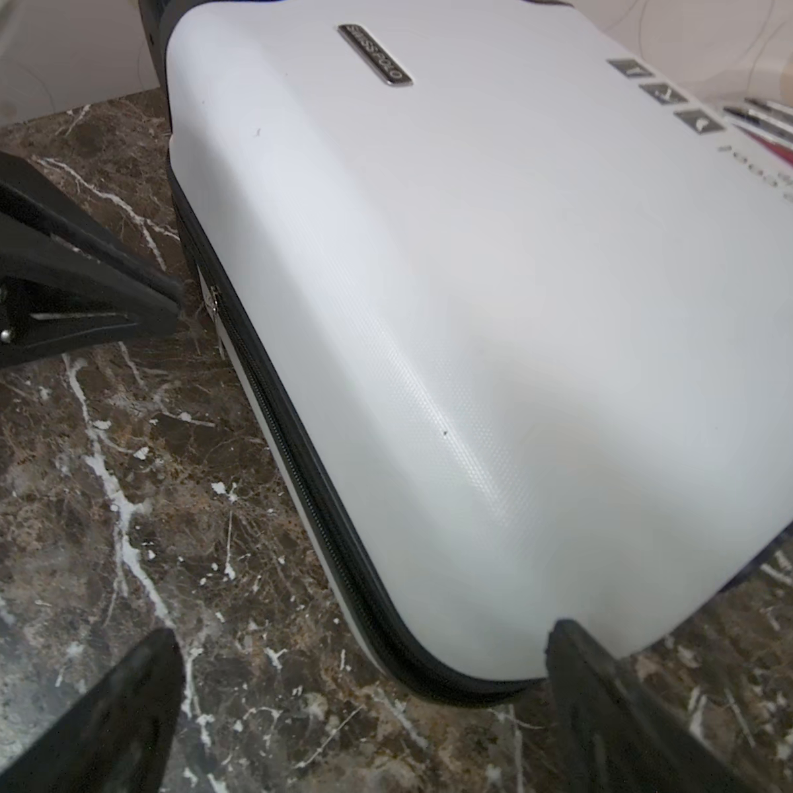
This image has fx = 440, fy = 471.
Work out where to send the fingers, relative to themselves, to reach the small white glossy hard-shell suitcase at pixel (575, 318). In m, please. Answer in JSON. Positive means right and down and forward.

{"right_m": 0.067, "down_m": -0.044, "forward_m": 0.078}

